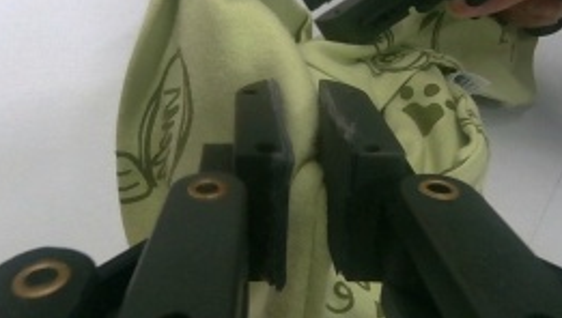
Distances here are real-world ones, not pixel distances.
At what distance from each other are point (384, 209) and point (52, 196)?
0.550ft

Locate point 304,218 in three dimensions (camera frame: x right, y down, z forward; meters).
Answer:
(0.005, 0.012, 0.095)

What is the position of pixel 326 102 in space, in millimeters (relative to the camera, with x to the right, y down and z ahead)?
(10, -13, 105)

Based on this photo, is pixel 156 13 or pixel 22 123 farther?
pixel 22 123

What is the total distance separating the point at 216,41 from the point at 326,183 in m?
0.041

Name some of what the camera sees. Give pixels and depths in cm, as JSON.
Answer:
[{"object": "cloth", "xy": [240, 37], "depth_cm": 10.4}]

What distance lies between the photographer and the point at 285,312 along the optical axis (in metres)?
0.093

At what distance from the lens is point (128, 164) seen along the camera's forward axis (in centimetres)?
15.5

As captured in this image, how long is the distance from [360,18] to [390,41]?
2.5cm

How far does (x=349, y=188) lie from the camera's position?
86mm

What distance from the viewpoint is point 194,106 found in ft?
0.401

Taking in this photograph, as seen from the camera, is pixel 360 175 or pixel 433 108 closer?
pixel 360 175

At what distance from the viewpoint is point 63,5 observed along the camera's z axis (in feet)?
0.900

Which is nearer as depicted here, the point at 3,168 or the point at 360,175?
the point at 360,175

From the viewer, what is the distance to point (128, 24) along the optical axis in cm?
27.6

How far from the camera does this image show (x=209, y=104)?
0.117 meters

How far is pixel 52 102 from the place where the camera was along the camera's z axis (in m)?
0.232
